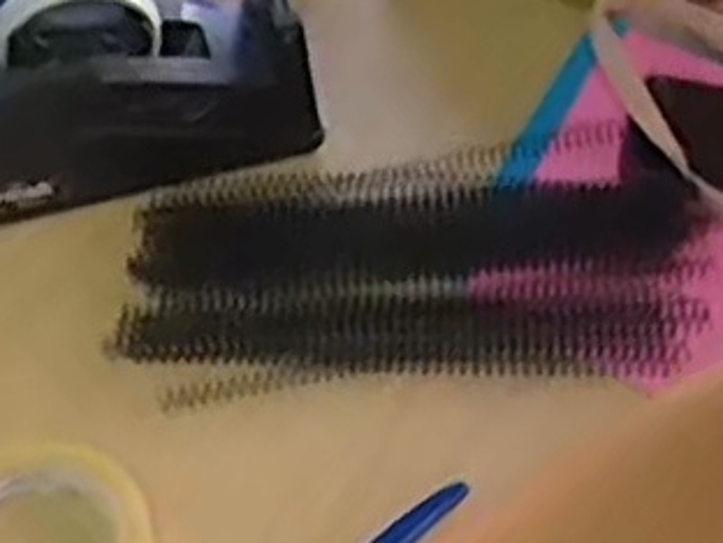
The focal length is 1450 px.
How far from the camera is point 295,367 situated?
2.405 ft

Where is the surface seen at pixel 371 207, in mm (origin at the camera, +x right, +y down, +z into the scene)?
(6, -34, 778)

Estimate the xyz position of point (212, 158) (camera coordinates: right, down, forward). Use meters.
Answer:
(-0.082, -0.062, 0.796)

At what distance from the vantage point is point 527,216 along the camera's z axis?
2.552 feet

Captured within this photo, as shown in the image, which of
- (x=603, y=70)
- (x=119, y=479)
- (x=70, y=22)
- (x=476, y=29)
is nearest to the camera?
(x=119, y=479)

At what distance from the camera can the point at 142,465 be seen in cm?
69.0

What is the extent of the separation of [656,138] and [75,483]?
0.36 metres

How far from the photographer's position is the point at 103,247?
0.77 meters

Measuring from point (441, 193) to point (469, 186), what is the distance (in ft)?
0.05

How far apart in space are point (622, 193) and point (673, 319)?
78 mm

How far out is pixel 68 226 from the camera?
2.517 ft

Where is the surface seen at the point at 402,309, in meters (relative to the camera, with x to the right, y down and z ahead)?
(0.021, 0.020, 0.745)

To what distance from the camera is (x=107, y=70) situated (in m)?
0.73

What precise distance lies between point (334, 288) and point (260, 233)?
49 mm

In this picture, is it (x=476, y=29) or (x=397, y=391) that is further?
(x=476, y=29)

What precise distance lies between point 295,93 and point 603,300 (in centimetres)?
19.8

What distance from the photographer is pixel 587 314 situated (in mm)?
753

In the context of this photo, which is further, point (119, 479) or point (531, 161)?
point (531, 161)

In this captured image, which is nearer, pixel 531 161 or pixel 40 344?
pixel 40 344

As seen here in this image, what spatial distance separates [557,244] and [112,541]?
28.0cm

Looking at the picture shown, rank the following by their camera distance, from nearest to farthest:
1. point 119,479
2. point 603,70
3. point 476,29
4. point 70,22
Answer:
point 119,479, point 70,22, point 603,70, point 476,29

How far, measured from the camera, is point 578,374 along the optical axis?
0.74 metres

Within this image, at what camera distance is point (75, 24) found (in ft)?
2.48
